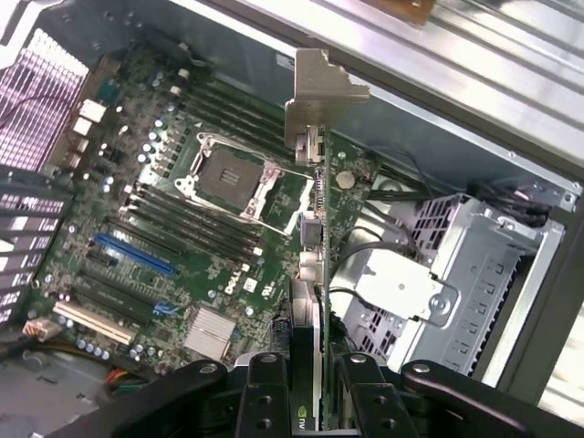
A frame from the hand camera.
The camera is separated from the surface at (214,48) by 31.3 cm.
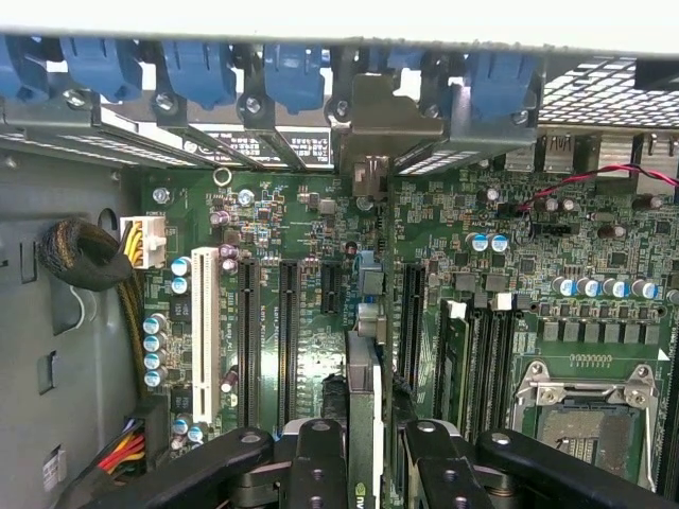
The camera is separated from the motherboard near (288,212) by 20.6 cm.
